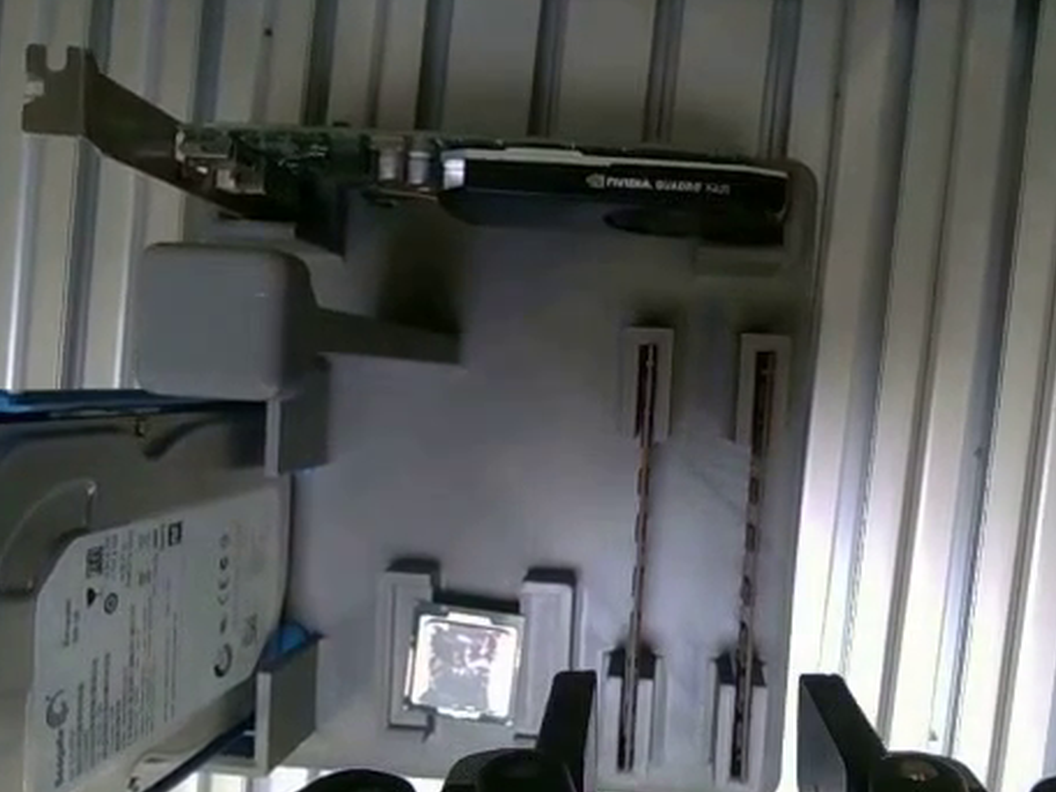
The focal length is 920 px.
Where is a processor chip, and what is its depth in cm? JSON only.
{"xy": [466, 651], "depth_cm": 29.9}
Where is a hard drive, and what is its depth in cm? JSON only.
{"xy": [96, 556], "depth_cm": 21.0}
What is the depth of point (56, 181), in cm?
31.6
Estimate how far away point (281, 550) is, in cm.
29.8
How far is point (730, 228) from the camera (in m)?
0.254
